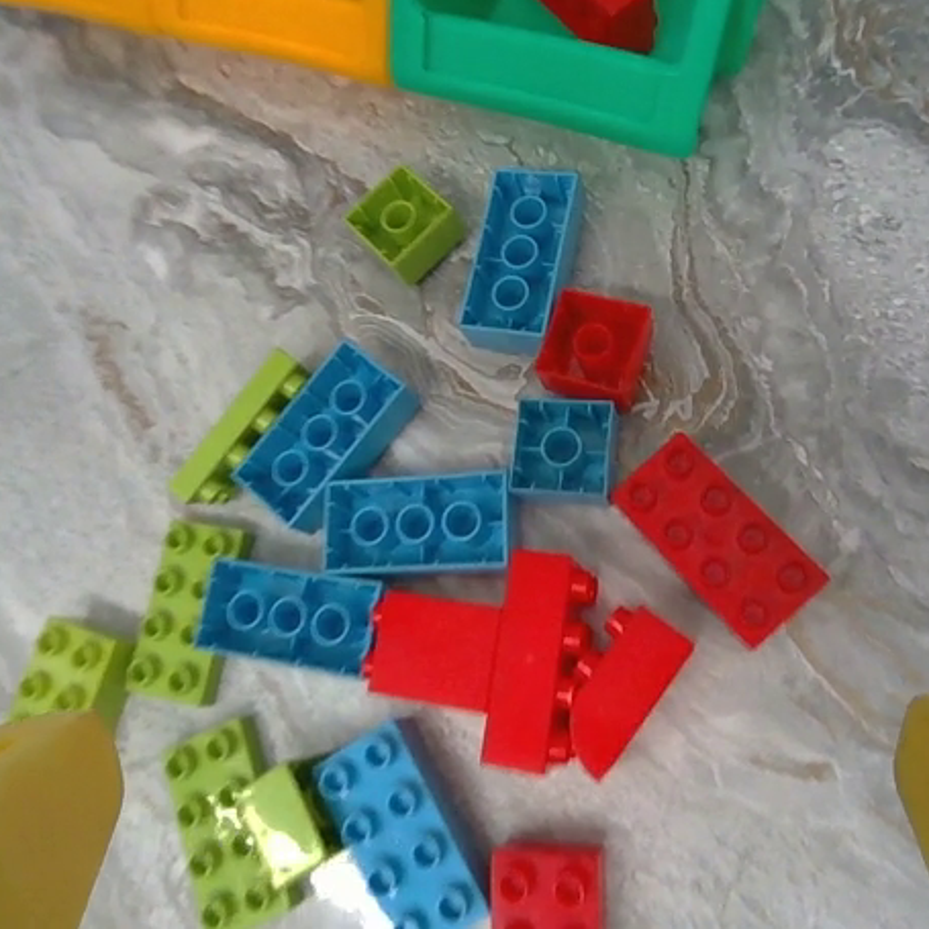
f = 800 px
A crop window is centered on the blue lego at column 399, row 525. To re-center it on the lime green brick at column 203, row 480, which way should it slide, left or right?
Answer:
left
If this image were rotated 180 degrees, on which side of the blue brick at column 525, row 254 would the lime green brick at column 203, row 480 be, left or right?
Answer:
right
